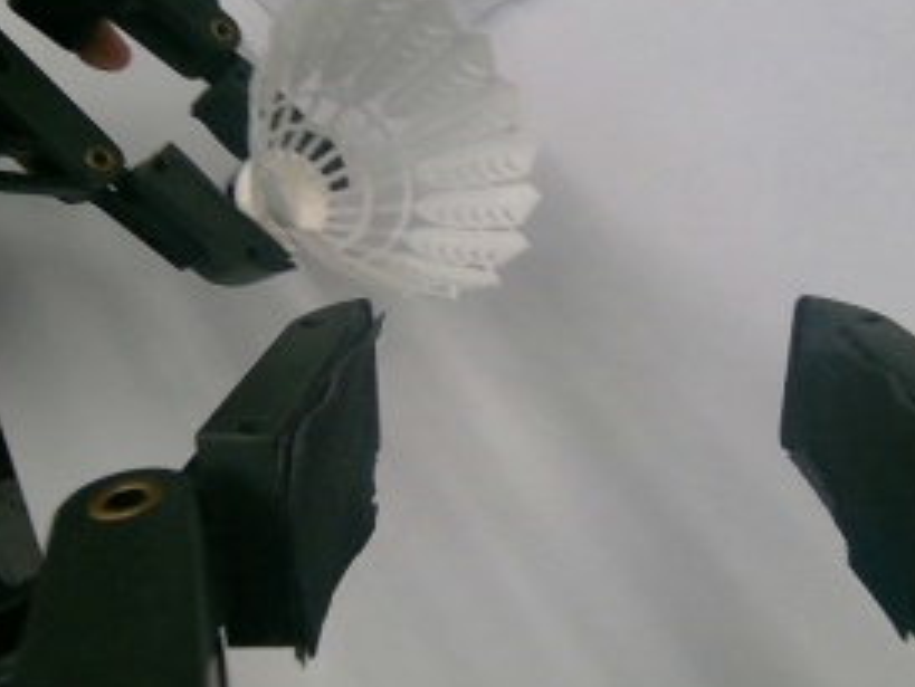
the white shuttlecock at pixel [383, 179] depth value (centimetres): 17
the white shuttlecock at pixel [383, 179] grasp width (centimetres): 7
